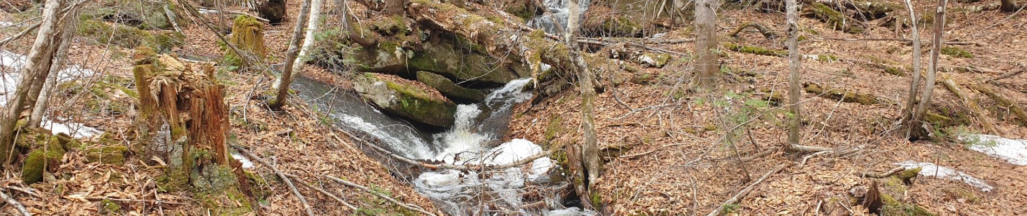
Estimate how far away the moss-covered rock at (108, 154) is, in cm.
409.8
